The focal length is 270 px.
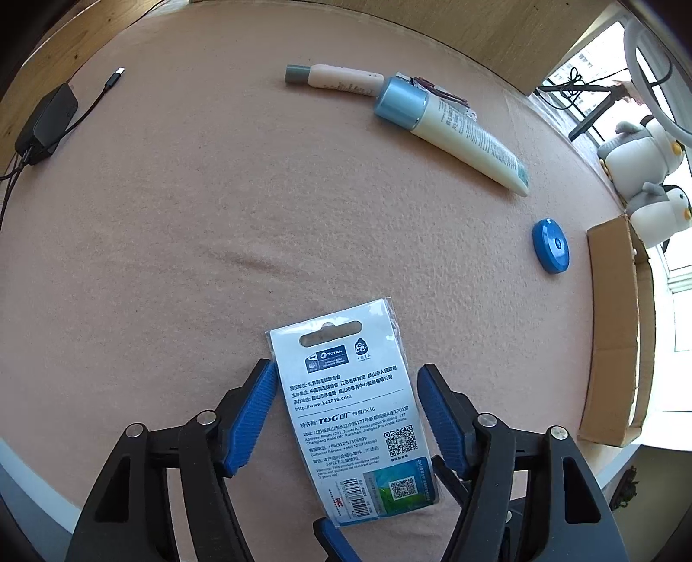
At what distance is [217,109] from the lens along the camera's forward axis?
0.133 m

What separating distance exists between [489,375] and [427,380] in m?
0.084

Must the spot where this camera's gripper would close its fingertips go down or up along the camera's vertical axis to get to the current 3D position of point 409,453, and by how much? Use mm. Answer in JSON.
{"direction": "down", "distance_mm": 35}

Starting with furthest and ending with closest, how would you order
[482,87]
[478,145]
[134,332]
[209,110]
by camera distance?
[482,87], [478,145], [209,110], [134,332]

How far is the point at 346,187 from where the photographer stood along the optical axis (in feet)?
0.477

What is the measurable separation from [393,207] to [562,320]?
187 millimetres

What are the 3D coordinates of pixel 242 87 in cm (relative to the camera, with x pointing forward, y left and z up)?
(14.0, 7.6, 15.0)

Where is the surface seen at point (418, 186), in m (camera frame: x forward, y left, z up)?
(0.159, -0.047, 0.070)

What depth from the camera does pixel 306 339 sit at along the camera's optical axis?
11.1 cm

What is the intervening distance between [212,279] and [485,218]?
0.182 metres

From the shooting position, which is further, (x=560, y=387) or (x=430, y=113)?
(x=560, y=387)

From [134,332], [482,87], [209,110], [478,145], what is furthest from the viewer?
[482,87]

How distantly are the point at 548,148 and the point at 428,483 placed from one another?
386 millimetres

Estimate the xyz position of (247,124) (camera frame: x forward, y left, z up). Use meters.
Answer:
(0.136, 0.063, 0.108)

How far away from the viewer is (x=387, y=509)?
0.093 meters

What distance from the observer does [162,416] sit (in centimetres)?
10.1

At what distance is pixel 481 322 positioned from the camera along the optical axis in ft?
0.508

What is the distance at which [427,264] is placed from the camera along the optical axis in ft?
0.494

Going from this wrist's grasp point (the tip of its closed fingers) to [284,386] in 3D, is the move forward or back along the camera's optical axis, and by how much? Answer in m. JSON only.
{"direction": "back", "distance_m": 0.023}

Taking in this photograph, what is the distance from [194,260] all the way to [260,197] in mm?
48

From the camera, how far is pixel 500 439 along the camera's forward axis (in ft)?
0.198

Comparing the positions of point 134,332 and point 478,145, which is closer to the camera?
point 134,332

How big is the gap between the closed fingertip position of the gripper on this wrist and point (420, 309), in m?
0.051

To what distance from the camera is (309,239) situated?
0.135 meters

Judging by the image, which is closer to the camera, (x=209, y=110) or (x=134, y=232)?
(x=134, y=232)

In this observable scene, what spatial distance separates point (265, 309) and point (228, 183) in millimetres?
74

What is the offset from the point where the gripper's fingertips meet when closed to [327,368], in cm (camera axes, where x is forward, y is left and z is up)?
(-2.3, 0.8, 0.4)
